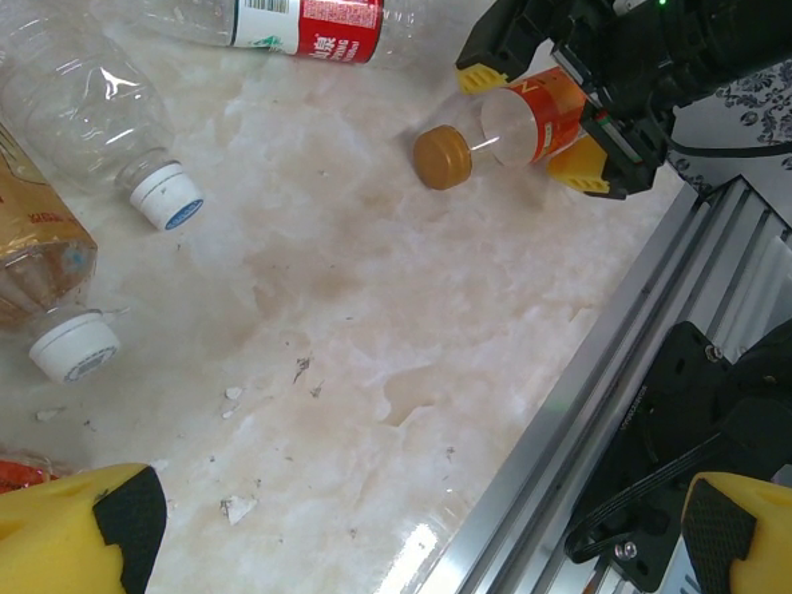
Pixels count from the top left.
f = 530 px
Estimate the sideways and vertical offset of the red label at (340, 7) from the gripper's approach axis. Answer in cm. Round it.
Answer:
Left 5 cm / up 9 cm
